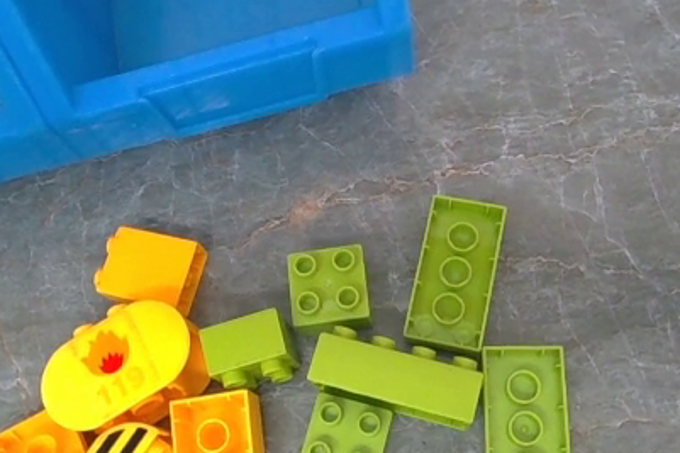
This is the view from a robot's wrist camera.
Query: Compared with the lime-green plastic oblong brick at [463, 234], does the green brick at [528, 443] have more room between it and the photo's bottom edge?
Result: no
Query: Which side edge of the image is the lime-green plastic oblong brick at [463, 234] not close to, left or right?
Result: left
